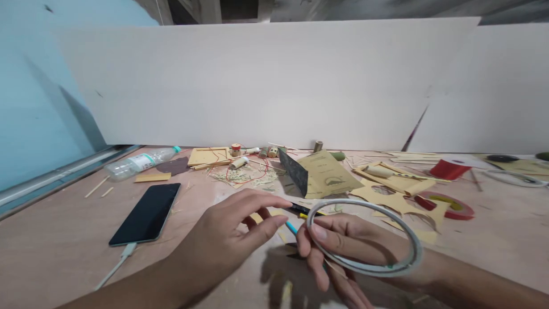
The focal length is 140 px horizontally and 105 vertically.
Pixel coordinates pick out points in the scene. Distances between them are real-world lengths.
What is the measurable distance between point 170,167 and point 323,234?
463mm

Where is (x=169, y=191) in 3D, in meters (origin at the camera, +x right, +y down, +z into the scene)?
(-0.247, 0.117, 0.301)

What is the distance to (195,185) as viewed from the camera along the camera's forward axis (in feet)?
1.134

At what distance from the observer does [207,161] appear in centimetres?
44.2

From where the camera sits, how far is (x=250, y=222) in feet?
0.638

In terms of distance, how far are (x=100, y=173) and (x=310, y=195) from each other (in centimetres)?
62.0

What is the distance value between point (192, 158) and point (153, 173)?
0.126 meters

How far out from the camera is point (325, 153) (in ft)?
1.598

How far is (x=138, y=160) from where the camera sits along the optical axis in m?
0.358

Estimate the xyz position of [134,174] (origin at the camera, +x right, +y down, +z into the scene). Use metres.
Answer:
(-0.413, 0.079, 0.356)

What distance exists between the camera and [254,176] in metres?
0.405

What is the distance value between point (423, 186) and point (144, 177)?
741mm

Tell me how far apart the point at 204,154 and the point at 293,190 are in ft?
1.131

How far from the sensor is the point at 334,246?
0.523 ft

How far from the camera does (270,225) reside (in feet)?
0.518

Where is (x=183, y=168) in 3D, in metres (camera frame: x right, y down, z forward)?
(-0.287, 0.061, 0.408)

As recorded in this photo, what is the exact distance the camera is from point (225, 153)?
19.36 inches

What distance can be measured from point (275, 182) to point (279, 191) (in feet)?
0.117
